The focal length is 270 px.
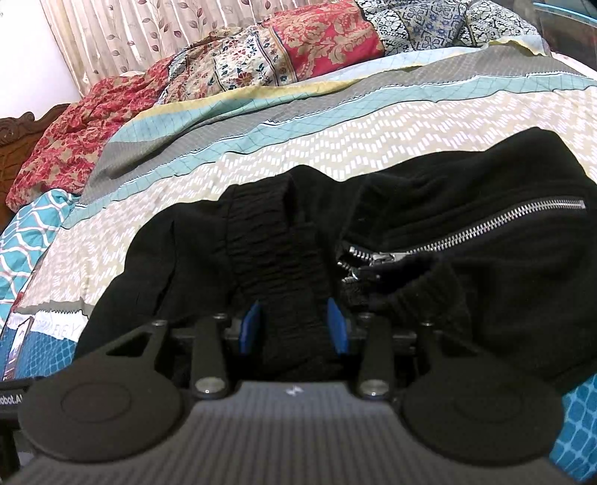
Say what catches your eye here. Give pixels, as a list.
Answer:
- black pants (466, 231)

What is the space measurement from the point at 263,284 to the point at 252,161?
0.890 feet

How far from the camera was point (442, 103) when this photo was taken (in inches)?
11.92

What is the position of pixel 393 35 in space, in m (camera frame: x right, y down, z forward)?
(0.238, -0.478, 0.494)

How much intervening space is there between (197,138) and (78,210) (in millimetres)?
428

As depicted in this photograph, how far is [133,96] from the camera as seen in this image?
83.5 centimetres

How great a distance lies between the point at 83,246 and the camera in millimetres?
386

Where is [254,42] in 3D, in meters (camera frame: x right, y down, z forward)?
(-0.093, -0.476, 0.551)

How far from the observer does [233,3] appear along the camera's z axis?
88.1 centimetres

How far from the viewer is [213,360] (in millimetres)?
65

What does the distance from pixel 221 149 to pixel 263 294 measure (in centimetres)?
37.3

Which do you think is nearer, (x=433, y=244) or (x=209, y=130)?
(x=433, y=244)

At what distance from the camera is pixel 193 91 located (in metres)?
0.60

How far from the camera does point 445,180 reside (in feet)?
0.45

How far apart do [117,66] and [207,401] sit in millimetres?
1635

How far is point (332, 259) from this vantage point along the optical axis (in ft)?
0.48

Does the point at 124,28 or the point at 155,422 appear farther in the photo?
the point at 124,28

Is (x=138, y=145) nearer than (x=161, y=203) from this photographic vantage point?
No
